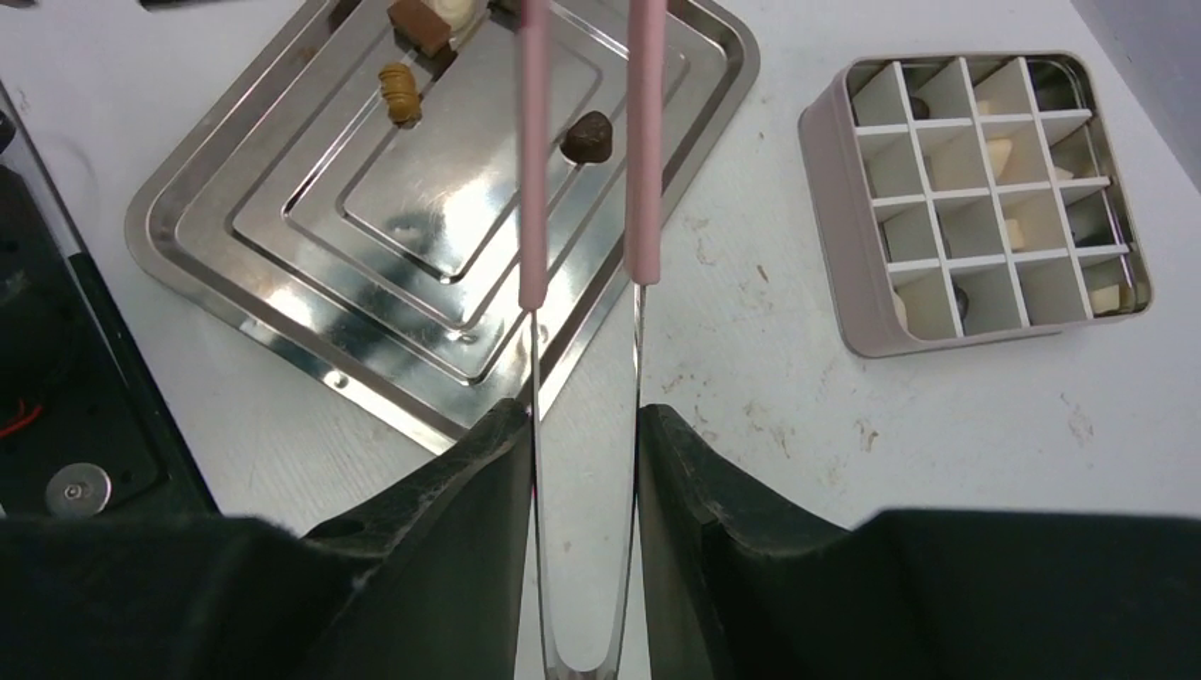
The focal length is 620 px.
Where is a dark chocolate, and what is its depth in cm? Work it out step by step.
Pixel: (588, 135)
Opposite edges: (572, 160), (610, 122)
Size in pixels = √((610 − 572)² + (160 − 122)²) = 54 px
Real size ≈ 3.3 cm
Distance = focal length × real size ÷ size in pixels = 620 × 3.3 ÷ 54 = 37.9 cm
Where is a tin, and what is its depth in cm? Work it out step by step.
Pixel: (849, 214)
Opposite edges: (818, 226), (1116, 163)
Size in pixels = √((1116 − 818)² + (226 − 163)²) = 305 px
Real size ≈ 19.6 cm
Distance = focal length × real size ÷ size in pixels = 620 × 19.6 ÷ 305 = 39.8 cm
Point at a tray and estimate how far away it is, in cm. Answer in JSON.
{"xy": [255, 240], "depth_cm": 35.6}
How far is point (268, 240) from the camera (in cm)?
35.7
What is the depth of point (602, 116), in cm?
38.6
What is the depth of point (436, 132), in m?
0.385
